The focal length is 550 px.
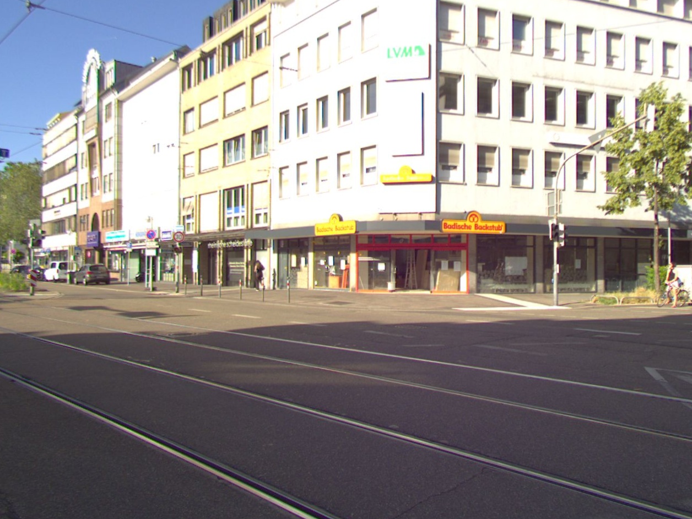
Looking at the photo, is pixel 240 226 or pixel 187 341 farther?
pixel 240 226

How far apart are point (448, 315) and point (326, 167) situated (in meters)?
13.5

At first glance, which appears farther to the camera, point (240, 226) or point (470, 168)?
point (240, 226)

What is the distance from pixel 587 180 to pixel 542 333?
17.3 m

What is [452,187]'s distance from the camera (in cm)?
2411

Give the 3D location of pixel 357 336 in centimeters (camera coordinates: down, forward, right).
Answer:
(154, 1144, 25)

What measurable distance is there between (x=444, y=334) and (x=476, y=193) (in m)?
14.0

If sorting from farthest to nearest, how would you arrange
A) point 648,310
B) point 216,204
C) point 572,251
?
1. point 216,204
2. point 572,251
3. point 648,310

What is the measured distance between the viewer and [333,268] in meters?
29.0

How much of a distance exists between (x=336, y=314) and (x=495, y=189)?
1121 centimetres

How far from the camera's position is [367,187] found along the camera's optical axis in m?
25.3

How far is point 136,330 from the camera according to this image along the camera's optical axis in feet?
43.1

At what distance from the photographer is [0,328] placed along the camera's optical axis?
44.5ft

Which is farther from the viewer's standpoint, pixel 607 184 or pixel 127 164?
pixel 127 164

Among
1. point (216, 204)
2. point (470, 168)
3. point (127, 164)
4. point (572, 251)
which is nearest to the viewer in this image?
point (470, 168)

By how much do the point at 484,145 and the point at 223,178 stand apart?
18.8 m

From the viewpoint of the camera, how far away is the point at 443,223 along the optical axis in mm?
22085

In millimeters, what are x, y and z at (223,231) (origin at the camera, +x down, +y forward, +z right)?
(-1814, 37133, -7954)

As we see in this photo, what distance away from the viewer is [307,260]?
3095 centimetres

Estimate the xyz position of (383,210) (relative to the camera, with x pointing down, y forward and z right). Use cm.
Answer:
(-210, 2444, 169)

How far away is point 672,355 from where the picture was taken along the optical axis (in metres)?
8.65

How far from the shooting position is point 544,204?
83.1 feet

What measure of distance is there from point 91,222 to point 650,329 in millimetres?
57339
